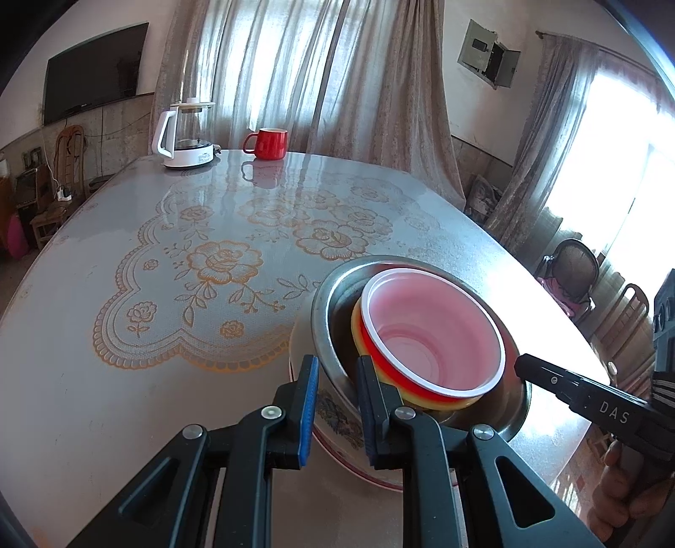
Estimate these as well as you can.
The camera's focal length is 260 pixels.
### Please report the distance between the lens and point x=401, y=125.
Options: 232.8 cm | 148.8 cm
148.8 cm

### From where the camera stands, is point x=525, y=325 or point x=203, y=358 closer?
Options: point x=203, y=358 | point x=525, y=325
point x=203, y=358

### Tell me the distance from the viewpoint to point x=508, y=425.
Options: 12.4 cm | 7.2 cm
12.4 cm

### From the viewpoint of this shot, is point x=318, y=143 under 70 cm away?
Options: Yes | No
No

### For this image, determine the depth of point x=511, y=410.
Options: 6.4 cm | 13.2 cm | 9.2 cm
13.2 cm

